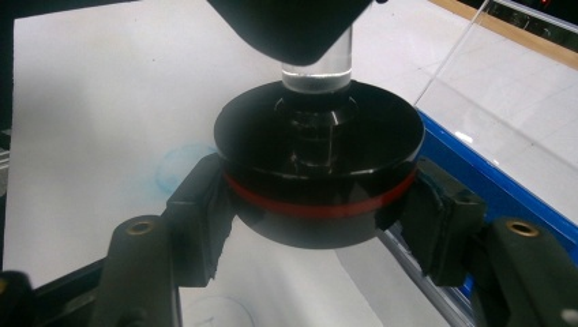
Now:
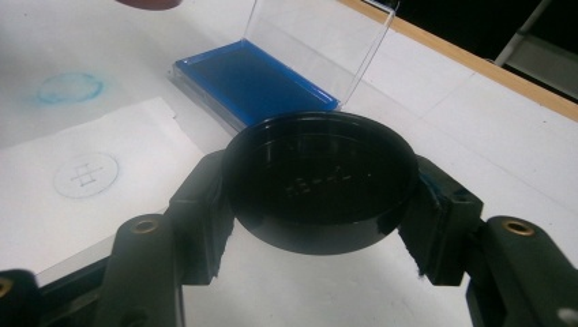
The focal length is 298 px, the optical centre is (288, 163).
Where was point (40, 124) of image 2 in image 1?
hidden
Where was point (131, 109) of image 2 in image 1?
hidden
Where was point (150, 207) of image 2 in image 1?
out of view
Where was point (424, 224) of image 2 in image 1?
on the gripper
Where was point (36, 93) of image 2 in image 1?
[155, 175]
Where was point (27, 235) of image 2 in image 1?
out of view
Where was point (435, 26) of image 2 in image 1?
out of view
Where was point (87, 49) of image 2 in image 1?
[214, 109]
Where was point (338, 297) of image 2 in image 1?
out of view
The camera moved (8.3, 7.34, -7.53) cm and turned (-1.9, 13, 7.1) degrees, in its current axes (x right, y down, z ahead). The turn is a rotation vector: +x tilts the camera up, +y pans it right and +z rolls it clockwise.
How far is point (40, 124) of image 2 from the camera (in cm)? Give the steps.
Same point in image 1: hidden, so can't triangulate
Depth by eye ≈ 22.3 cm
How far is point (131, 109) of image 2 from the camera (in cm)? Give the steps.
Same point in image 1: hidden, so can't triangulate
Depth by eye ≈ 24.6 cm
